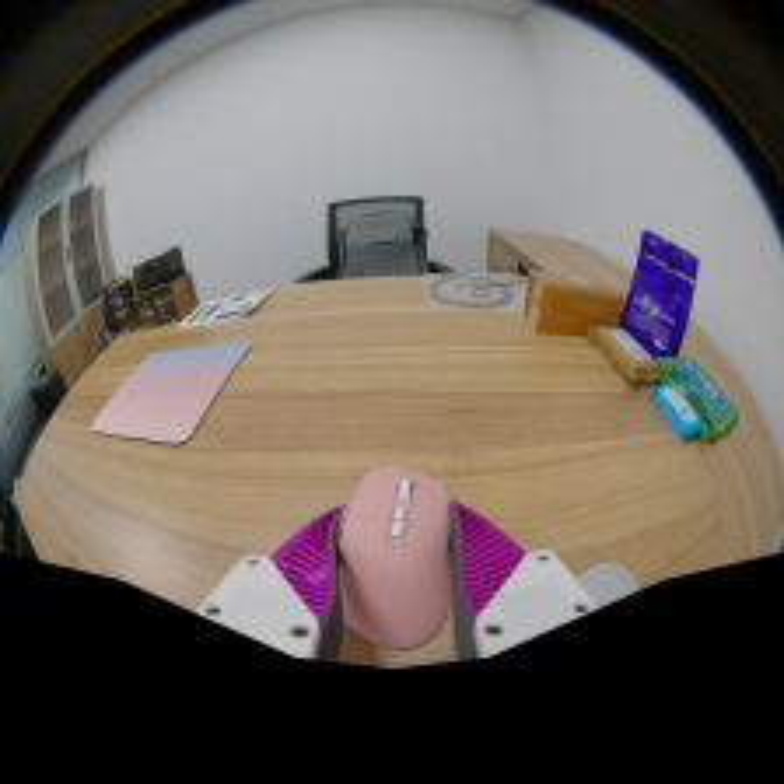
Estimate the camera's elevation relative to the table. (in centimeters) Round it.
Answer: approx. 20cm
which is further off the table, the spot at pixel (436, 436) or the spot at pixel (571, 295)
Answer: the spot at pixel (571, 295)
